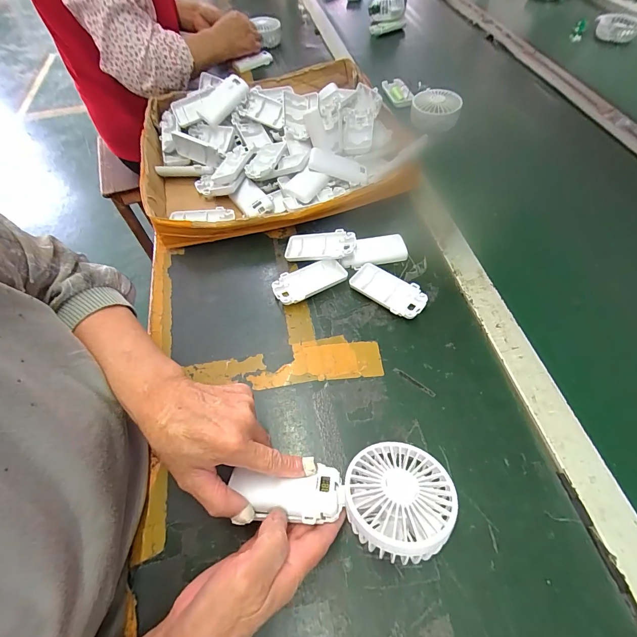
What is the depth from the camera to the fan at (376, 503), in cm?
28.1
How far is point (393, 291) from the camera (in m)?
0.43
